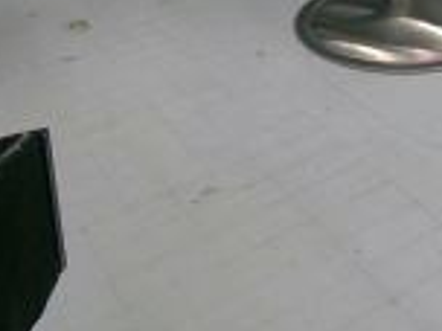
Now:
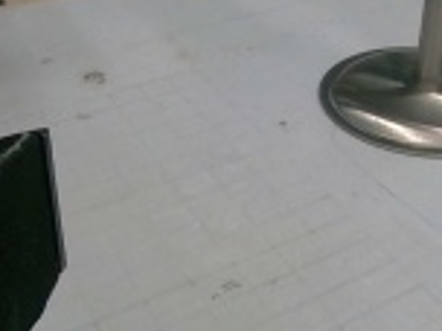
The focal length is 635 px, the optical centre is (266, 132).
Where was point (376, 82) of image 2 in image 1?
[349, 11]
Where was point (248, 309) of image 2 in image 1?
[226, 210]
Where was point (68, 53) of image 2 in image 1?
[53, 6]
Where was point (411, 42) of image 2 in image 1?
out of view
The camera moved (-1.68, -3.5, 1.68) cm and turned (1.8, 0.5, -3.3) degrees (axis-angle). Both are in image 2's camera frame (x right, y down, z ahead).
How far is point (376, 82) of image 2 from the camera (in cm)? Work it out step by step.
Match in image 1: (349, 11)
Lens distortion: small
With the camera's turn undone = (349, 11) rotated by (-1.8, -0.5, 3.3) degrees = (349, 36)
Parallax in y = 36 - 82 = -46 px
Pixels from centre = 36 - 132 = -96 px
Depth = (focal length * move down - pixels from centre * move ahead) / parallax = (635 * (-3.5) - (-96) * 1.68) / (-46) = (-2222.5 - (-161.28)) / (-46) = -2061.22 / (-46) = 44.8 cm
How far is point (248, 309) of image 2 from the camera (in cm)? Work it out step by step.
Match in image 1: (226, 210)
Lens distortion: small
With the camera's turn undone = (226, 210) rotated by (-1.8, -0.5, 3.3) degrees = (215, 228)
Parallax in y = 228 - 309 = -81 px
Pixels from centre = 228 - 132 = 96 px
Depth = (focal length * move down - pixels from centre * move ahead) / parallax = (635 * (-3.5) - 96 * 1.68) / (-81) = (-2222.5 - 161.28) / (-81) = -2383.78 / (-81) = 29.4 cm
